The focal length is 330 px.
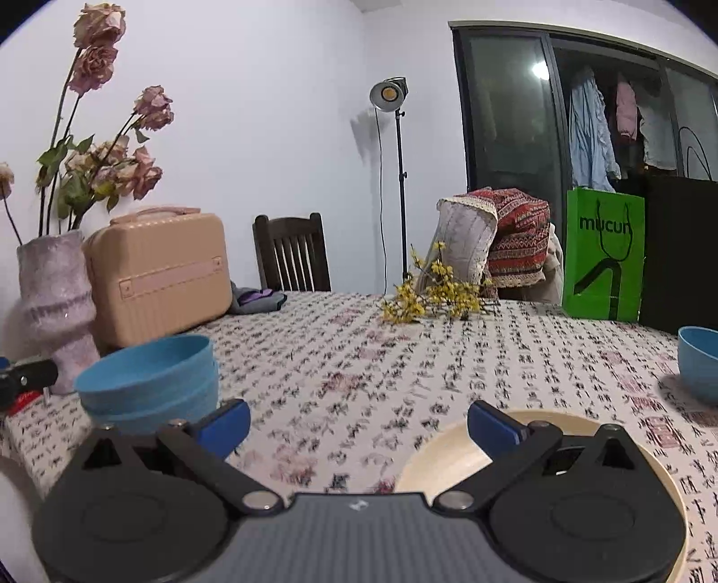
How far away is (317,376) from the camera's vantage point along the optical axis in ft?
1.476

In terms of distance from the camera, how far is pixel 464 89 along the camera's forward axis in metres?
1.766

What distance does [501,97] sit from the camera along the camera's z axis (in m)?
1.746

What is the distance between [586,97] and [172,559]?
3298mm

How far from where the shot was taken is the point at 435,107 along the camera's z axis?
5.891ft

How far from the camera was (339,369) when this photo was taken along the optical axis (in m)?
0.468

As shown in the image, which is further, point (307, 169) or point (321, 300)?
point (307, 169)

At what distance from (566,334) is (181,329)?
0.767 meters

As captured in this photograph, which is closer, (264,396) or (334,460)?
(334,460)

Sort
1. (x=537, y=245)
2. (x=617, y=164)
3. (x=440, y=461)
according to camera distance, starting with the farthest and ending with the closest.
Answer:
1. (x=617, y=164)
2. (x=537, y=245)
3. (x=440, y=461)

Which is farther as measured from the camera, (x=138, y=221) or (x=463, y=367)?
(x=138, y=221)

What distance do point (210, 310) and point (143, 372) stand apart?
1.263 ft

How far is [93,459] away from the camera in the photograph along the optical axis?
0.199ft

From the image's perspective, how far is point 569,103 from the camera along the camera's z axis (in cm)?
201.6

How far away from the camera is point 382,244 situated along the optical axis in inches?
88.01

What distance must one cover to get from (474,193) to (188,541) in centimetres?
143.0

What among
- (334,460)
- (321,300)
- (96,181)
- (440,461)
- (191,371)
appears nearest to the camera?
(440,461)

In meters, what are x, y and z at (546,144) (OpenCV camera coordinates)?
(1.245, -1.202, 1.744)

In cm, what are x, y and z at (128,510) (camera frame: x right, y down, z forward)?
(-4.3, 3.5, 4.3)

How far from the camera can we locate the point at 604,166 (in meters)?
1.968

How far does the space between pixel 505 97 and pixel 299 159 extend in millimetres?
1567

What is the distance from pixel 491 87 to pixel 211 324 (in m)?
2.297

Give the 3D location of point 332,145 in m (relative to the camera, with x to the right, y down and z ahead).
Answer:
(-0.147, -0.927, 1.566)
